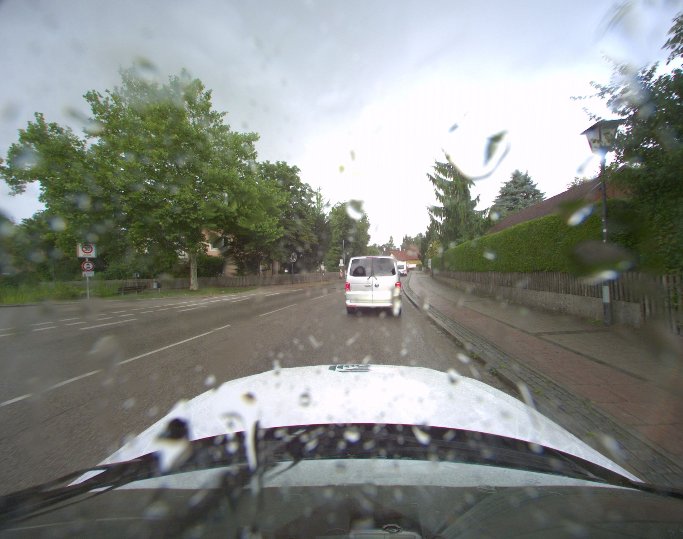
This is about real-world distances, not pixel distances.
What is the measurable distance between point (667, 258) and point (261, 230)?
54.9 ft

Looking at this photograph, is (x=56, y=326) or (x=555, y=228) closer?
(x=555, y=228)

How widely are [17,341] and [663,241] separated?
43.1 ft

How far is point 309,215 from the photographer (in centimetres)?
2313

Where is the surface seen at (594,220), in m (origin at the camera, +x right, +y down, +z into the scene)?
(5.35, -1.00, 5.51)

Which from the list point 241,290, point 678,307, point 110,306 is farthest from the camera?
point 241,290

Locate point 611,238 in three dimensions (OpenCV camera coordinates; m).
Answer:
(5.56, -0.61, 5.36)

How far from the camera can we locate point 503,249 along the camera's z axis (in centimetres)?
956

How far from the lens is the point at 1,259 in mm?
32821

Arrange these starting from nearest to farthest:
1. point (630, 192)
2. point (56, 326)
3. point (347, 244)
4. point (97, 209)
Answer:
point (630, 192)
point (56, 326)
point (97, 209)
point (347, 244)

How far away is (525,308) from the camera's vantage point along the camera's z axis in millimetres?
7638

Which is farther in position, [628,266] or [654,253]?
[628,266]

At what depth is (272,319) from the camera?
802 cm

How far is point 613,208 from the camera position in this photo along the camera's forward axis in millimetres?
5376

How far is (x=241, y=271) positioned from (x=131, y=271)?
10.2m

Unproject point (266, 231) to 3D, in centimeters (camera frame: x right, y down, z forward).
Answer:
(-528, -239, 1699)

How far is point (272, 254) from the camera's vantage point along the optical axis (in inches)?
880

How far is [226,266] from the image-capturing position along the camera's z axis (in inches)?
1025

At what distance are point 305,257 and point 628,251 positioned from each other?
23.6 meters

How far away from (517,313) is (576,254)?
76.8 inches

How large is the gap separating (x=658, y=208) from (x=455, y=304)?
18.1ft

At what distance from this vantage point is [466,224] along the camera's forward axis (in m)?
20.1

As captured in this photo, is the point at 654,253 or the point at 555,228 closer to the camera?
the point at 654,253
